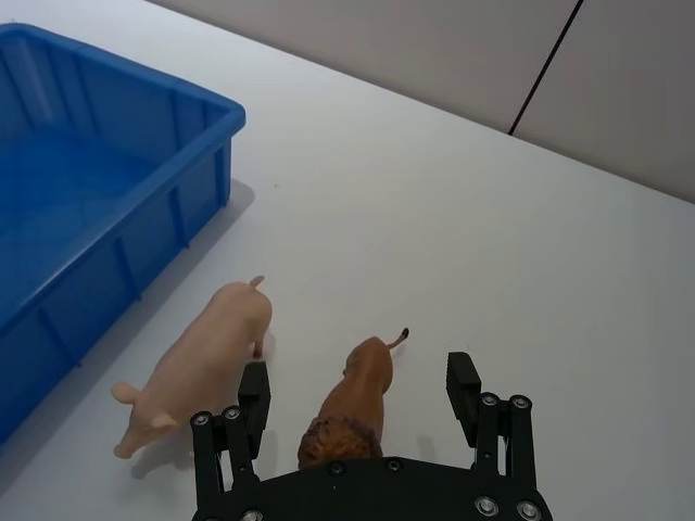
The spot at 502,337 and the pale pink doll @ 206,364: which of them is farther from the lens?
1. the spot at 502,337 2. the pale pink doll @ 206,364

1

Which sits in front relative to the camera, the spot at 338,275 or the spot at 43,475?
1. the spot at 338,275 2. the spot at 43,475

2

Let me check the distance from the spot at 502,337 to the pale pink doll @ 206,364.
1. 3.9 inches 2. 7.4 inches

2

